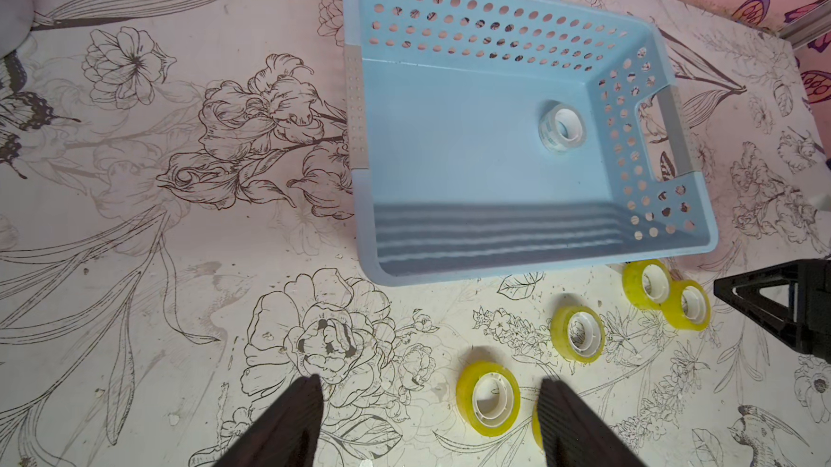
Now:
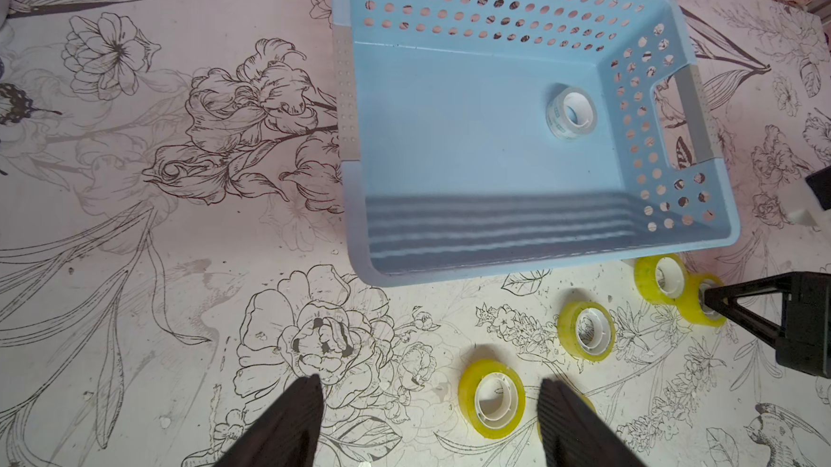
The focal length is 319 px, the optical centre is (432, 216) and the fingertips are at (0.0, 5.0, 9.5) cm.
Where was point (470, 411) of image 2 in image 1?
[468, 410]
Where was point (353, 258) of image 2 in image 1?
[362, 260]
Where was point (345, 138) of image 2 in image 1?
[355, 148]
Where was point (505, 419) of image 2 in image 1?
[501, 418]
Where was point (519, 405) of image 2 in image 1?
[514, 405]
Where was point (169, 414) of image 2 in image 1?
[178, 411]
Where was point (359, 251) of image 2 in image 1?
[368, 254]
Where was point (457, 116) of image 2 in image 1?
[456, 129]
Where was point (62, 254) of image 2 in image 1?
[78, 255]
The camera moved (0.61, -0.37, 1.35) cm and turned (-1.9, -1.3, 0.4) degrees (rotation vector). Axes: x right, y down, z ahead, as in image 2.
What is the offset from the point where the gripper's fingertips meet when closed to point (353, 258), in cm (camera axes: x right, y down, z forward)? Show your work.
Same point in image 1: (362, 260)
Lens distortion: small
Corrected for the turn = (362, 260) rotated by (1.9, 1.3, -0.4) degrees = (370, 250)
Parallax in x = 370 - 353 = 17 px
Pixels from centre = 370 - 432 = -62 px
Depth = (focal length * move right - pixels from centre * move ahead) / parallax = (319 * 0.61 - (-62) * 1.35) / 17 = (194.59 - (-83.7)) / 17 = 278.29 / 17 = 16.4 cm
Right of the camera: about -4.1 cm
Down from the camera: about 2.0 cm
From the fingertips = (right, down, depth) - fingertips = (-4.1, 2.0, 16.4) - (0.0, 5.0, 9.5) = (-4.1, -3.0, 6.9) cm
Is that point where the fingertips would close? no
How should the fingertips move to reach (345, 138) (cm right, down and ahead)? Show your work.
Same point in image 1: (355, 148)
Lens distortion: small
Corrected for the turn = (355, 148) rotated by (1.9, 1.3, -0.4) degrees = (362, 138)
Parallax in x = 362 - 345 = 17 px
Pixels from centre = 362 - 432 = -70 px
Depth = (focal length * move right - pixels from centre * move ahead) / parallax = (319 * 0.61 - (-70) * 1.35) / 17 = (194.59 - (-94.5)) / 17 = 289.09 / 17 = 17.0 cm
Right of the camera: about -4.7 cm
Down from the camera: about -3.9 cm
From the fingertips = (right, down, depth) - fingertips = (-4.7, -3.9, 17.0) - (0.0, 5.0, 9.5) = (-4.7, -8.9, 7.5) cm
Is that point where the fingertips would close? no
